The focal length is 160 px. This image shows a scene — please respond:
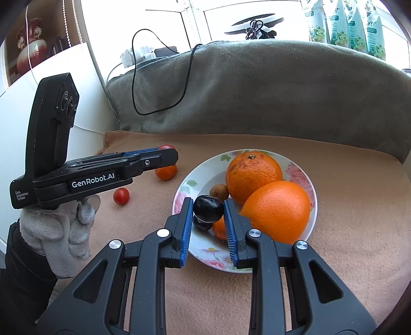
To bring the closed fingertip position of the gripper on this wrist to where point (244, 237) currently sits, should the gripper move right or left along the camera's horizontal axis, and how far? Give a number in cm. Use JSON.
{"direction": "right", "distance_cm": 1.9}

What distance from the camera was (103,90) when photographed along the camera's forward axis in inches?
16.12

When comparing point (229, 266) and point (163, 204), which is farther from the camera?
point (163, 204)

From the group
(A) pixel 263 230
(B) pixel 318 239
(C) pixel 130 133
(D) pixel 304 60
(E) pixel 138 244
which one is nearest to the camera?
(E) pixel 138 244

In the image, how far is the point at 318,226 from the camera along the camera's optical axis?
0.147 m

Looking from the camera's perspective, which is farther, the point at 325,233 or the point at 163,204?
the point at 163,204

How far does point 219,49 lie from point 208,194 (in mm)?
232

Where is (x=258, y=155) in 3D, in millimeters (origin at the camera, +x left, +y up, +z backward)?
(-62, 8, -183)

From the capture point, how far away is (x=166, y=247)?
0.233 feet

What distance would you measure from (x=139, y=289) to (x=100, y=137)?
533 millimetres

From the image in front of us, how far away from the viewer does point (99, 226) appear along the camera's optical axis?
225mm

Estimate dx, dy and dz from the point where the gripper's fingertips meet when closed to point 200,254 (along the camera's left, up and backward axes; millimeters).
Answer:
(8, -55, -10)

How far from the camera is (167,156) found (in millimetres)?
162

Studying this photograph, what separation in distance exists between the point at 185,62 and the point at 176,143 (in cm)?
18.2

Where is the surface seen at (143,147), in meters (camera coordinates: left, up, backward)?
(0.165, 0.038, -0.390)

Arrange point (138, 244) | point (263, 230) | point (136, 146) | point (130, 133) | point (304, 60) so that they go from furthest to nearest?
point (130, 133)
point (136, 146)
point (304, 60)
point (263, 230)
point (138, 244)

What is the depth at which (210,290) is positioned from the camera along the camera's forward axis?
12.7cm

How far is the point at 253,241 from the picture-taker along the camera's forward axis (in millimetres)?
72

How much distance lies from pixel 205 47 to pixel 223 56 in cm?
4.8

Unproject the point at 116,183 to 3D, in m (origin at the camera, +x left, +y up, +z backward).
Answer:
(0.063, -0.015, -0.097)

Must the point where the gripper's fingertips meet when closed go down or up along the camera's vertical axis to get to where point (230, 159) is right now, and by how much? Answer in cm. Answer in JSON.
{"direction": "up", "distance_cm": 4.1}

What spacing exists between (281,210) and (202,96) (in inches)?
9.14

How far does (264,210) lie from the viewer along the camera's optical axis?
4.48 inches

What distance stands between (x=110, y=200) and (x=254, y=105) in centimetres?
32.5

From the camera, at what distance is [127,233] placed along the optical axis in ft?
0.678

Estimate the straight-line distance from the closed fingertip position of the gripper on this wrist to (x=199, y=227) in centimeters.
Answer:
5.1

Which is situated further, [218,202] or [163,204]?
[163,204]
